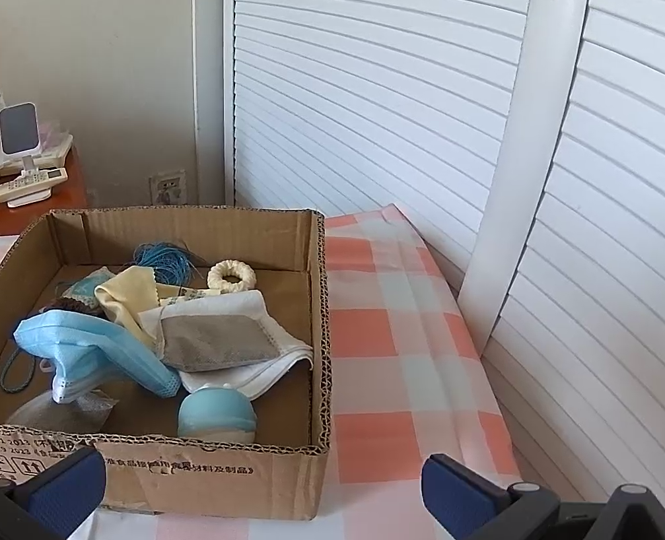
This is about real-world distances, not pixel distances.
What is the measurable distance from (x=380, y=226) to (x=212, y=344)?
289mm

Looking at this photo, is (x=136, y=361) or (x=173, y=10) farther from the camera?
(x=173, y=10)

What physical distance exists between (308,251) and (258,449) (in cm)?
25.3

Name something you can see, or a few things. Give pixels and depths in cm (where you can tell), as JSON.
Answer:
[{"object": "white-and-grey folded cloth", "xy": [230, 344], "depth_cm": 32.5}, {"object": "blue pleated face mask", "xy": [84, 341], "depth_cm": 24.7}, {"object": "open brown cardboard box", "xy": [216, 473], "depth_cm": 22.6}, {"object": "round pale-blue plush ball", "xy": [216, 414], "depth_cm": 26.0}, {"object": "table", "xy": [421, 351], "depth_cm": 39.7}, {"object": "cream fabric hair ring", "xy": [233, 276]}]

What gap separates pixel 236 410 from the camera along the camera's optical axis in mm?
265

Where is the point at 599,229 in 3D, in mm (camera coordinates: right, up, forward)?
(196, 36, 325)

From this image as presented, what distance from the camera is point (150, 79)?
0.947 m

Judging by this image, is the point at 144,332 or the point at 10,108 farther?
the point at 10,108

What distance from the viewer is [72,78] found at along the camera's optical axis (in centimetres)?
85.4

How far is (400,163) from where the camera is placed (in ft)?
1.896

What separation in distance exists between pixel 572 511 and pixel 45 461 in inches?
9.91

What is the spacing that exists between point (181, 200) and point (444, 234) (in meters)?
0.777

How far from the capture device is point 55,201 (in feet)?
2.235

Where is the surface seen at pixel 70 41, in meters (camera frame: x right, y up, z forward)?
(-0.497, 0.480, 0.811)

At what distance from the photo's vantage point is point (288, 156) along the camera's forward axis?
841 mm

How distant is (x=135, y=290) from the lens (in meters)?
0.367

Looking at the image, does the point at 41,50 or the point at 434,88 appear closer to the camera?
the point at 434,88

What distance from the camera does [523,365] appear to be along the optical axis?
0.416 meters
